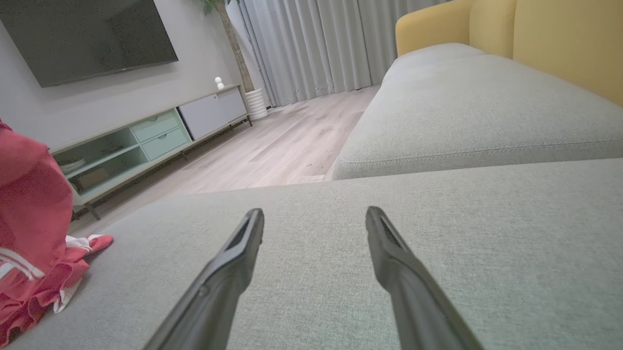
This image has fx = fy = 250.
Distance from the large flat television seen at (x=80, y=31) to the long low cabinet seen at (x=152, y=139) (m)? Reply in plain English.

~0.92 metres

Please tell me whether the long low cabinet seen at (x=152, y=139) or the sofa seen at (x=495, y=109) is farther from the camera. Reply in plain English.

I think the long low cabinet.

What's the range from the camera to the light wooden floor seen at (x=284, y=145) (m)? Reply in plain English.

That's 2.02 metres.

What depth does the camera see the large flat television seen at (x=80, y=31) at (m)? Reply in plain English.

1.86 metres from the camera.

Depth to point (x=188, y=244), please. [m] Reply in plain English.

Looks like 0.31 metres.

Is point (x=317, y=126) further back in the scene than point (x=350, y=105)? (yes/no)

no

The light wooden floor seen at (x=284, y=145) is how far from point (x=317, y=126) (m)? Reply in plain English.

I get 0.40 metres.

